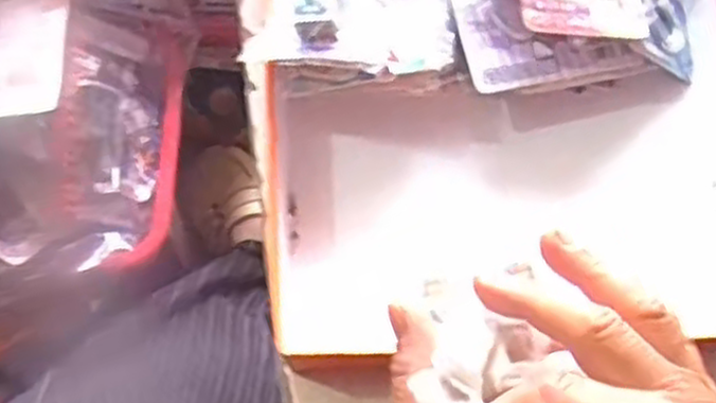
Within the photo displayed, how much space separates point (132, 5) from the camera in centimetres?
62.9

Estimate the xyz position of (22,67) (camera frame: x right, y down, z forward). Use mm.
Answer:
(-219, -87, 580)

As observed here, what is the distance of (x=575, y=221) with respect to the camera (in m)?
0.48

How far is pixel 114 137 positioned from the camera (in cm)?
60.7

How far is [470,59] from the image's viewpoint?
0.46 meters

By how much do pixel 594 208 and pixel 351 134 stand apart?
14.8 cm

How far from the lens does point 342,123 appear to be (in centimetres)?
48.0

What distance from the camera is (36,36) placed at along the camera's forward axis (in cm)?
59.5

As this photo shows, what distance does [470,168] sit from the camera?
1.555 ft

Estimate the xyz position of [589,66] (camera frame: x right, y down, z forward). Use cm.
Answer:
(12.8, -7.3, 46.0)

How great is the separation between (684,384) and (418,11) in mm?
242

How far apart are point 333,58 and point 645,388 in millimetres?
225

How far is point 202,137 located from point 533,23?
293 millimetres

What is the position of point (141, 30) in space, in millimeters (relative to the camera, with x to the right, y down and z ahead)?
(-155, -122, 634)

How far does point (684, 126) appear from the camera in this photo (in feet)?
1.56

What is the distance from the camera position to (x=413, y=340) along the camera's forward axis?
308 millimetres

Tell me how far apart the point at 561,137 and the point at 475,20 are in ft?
0.27
